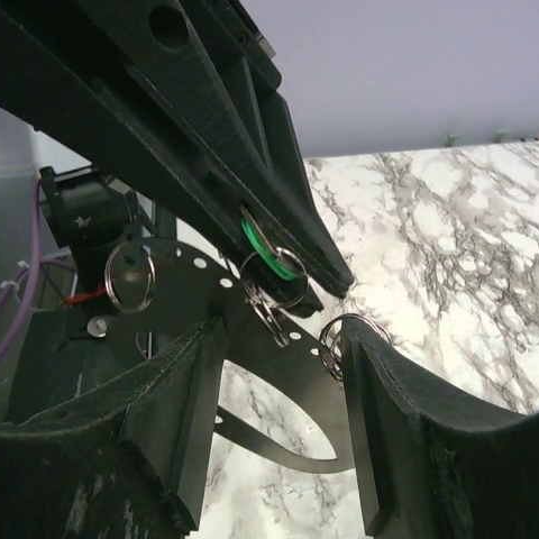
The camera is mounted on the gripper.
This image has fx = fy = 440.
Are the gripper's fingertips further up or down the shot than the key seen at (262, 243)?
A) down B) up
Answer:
A) down
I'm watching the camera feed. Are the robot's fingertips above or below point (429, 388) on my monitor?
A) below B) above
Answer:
B) above
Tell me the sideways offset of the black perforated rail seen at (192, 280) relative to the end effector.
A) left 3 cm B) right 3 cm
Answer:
A) left 3 cm
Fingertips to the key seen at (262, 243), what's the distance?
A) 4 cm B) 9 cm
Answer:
A) 4 cm
